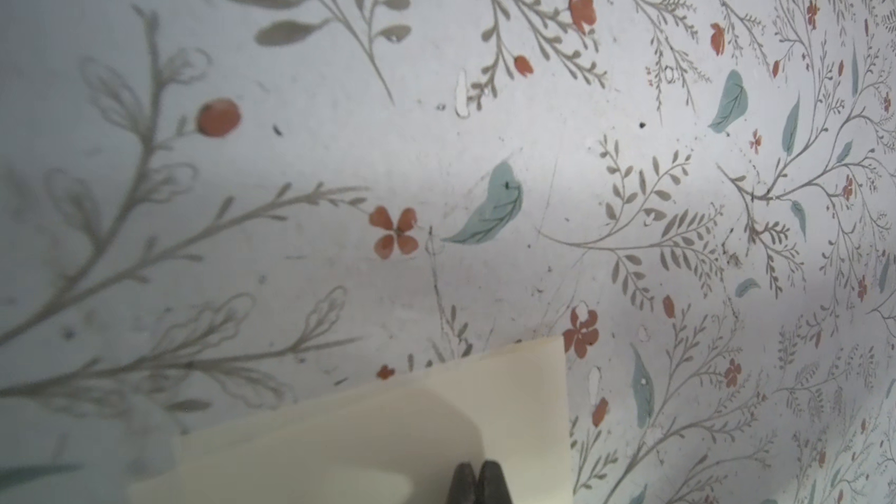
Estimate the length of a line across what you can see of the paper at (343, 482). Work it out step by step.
Physical size ≈ 10.9 cm
Edge pixels: (132, 495), (569, 469)
Size in pixels = √((569 - 132)² + (495 - 469)²) = 438 px
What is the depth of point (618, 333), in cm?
12.7
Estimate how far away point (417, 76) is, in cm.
8.6
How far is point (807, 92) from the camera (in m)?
0.191
